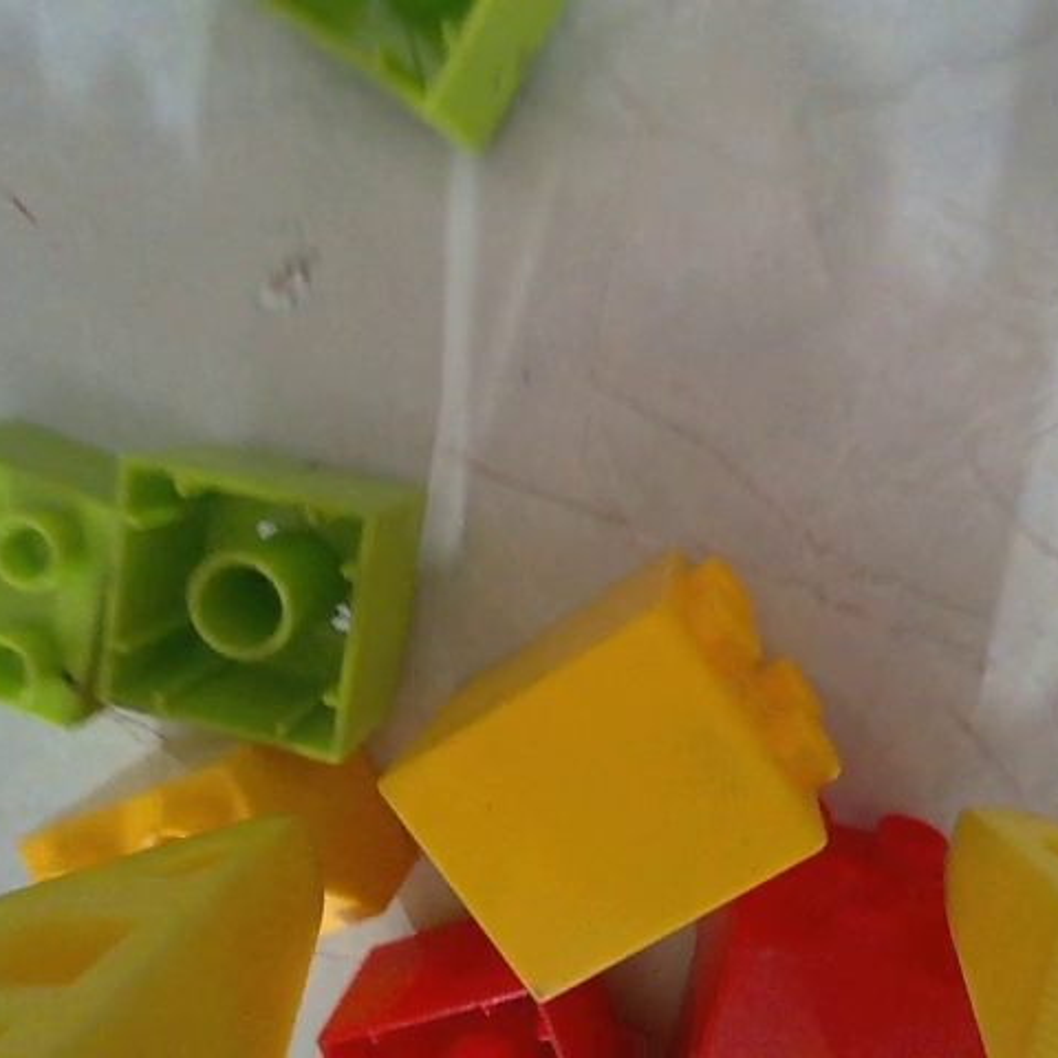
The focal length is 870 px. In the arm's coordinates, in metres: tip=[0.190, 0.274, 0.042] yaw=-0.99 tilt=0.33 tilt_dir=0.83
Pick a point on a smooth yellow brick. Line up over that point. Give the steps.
Smooth yellow brick: at (622, 776)
Going straight down, the gripper lands at: (629, 858)
Error right in the picture: about -0.001 m
Error up in the picture: about 0.010 m
Picture right, in the arm's axes = (cos(yaw), sin(yaw)) = (cos(-0.99), sin(-0.99)) = (0.549, -0.836)
Picture up, in the arm's axes = (-sin(yaw), cos(yaw)) = (0.836, 0.549)
Move = error right * picture right + error up * picture up = -0.001 * (0.549, -0.836) + 0.010 * (0.836, 0.549) = (0.008, 0.006) m
New position = tip + move = (0.190, 0.274) + (0.008, 0.006) = (0.198, 0.280) m
Length of the move = sqrt(0.008^2 + 0.006^2) = 0.010 m
Lined up before moving (within 0.02 m)? 0.010 < 0.02, so yes
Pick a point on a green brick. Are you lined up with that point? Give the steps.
Green brick: at (16, 497)
Going straight down, the gripper lands at: (629, 858)
Error right in the picture: about -0.077 m
Error up in the picture: about 0.039 m
Picture right, in the arm's axes = (cos(yaw), sin(yaw)) = (cos(-0.99), sin(-0.99)) = (0.549, -0.836)
Picture up, in the arm's axes = (-sin(yaw), cos(yaw)) = (0.836, 0.549)
Move = error right * picture right + error up * picture up = -0.077 * (0.549, -0.836) + 0.039 * (0.836, 0.549) = (-0.010, 0.086) m
New position = tip + move = (0.190, 0.274) + (-0.010, 0.086) = (0.180, 0.360) m
Length of the move = sqrt((-0.010)^2 + 0.086^2) = 0.087 m
Lined up (within 0.02 m)? 0.087 >= 0.02, so no
